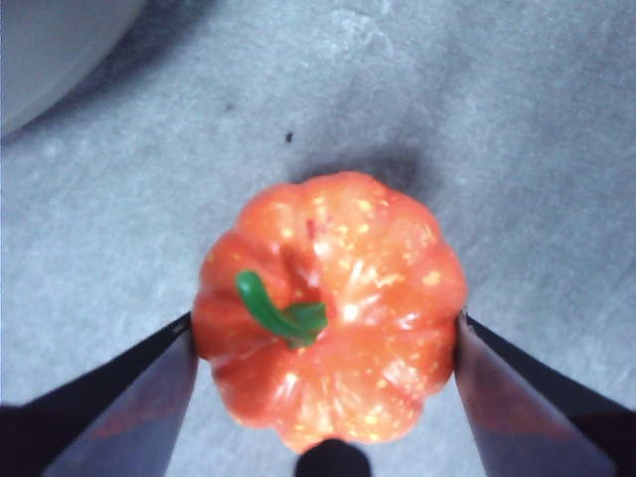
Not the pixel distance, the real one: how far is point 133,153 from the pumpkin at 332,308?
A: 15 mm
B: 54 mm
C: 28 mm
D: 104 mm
D

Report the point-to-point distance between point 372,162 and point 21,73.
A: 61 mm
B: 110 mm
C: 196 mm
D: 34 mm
B

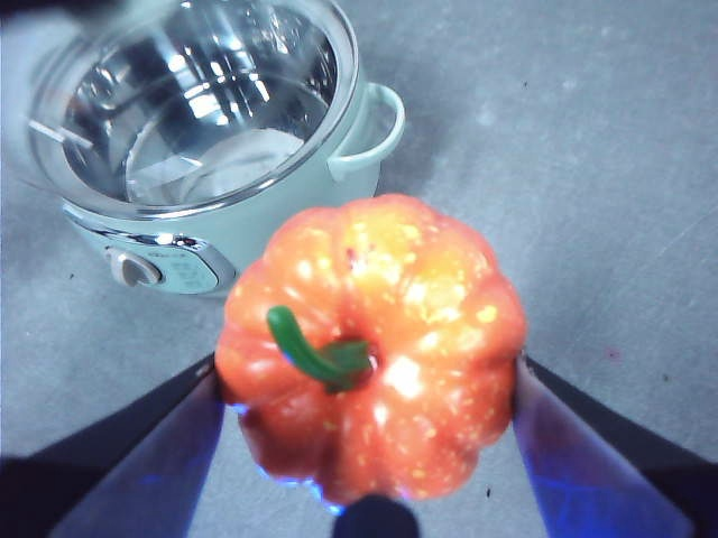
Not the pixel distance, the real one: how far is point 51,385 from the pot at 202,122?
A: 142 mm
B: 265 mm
B

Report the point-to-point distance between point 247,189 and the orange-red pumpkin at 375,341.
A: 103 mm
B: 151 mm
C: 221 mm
C

